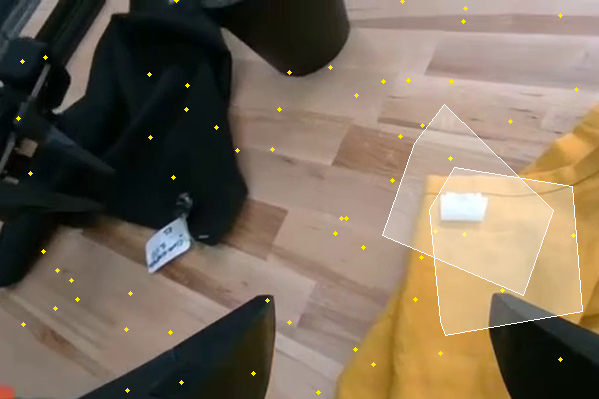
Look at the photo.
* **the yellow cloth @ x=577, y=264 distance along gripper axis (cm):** 10.6
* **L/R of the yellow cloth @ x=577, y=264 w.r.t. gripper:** right
